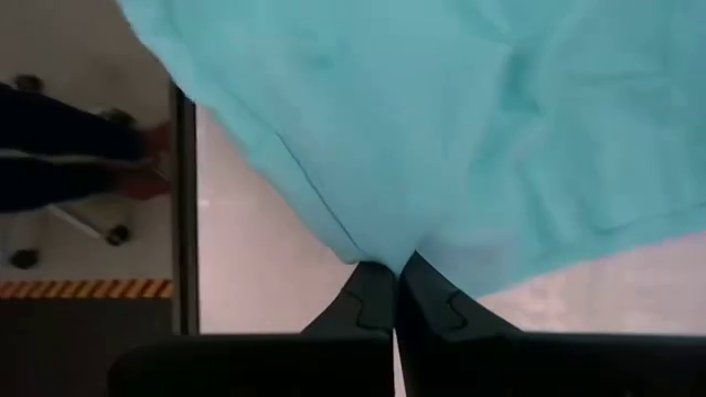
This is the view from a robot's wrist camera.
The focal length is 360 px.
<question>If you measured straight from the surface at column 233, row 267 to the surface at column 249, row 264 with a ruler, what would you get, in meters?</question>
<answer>~0.012 m</answer>
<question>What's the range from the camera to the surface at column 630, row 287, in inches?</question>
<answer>~8.0 in</answer>
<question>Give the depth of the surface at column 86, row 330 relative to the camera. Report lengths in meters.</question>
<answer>~0.947 m</answer>
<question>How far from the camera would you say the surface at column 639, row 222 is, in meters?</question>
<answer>~0.194 m</answer>
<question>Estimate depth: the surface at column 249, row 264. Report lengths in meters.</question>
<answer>~0.232 m</answer>
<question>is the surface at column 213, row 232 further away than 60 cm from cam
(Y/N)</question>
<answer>N</answer>
